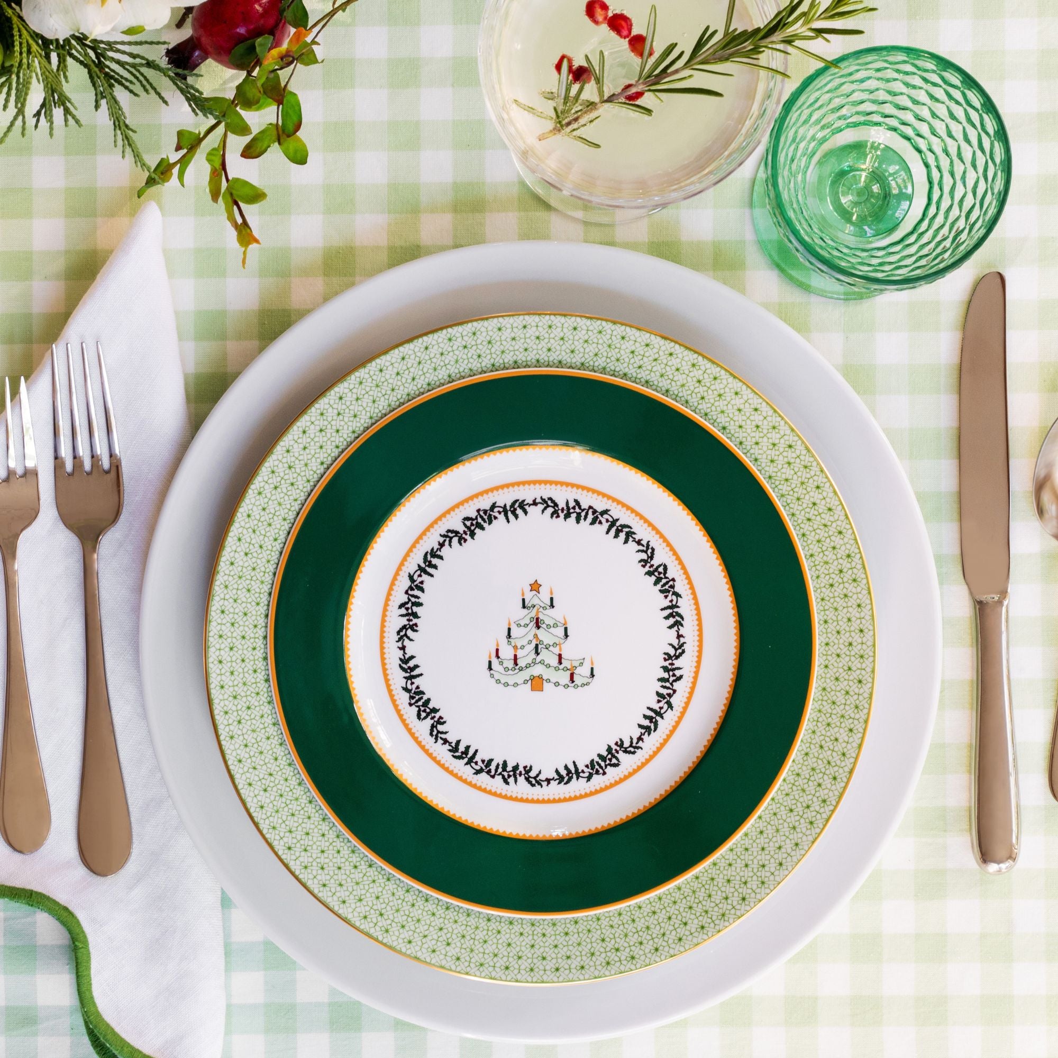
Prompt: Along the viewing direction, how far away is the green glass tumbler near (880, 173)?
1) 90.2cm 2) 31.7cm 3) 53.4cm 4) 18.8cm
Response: 3

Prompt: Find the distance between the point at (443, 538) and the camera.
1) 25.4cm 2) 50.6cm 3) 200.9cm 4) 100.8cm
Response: 2

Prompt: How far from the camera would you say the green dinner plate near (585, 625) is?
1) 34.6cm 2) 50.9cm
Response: 2

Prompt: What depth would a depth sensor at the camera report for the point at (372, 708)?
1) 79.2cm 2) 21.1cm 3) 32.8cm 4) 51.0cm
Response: 4

